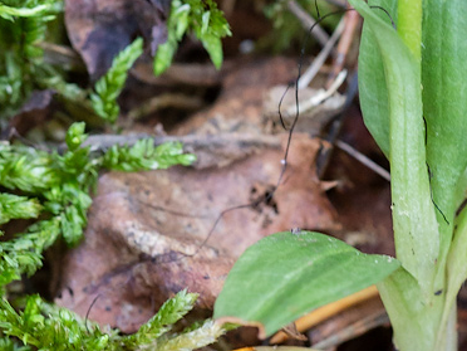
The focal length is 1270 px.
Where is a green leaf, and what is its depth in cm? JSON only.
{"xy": [437, 69], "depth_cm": 12.6}
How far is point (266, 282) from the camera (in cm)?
11.0
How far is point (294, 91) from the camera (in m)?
0.158
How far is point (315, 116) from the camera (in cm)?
15.6
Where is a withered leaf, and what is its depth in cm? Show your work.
Location: (187, 229)
Edges: (57, 292), (313, 169)
Size in pixels = sqrt((313 - 57)^2 + (292 - 169)^2) = 284 px
Physical size ≈ 3.2 cm
Depth = focal length * physical size / size in pixels = 1270 * 3.2 / 284 = 14.3 cm
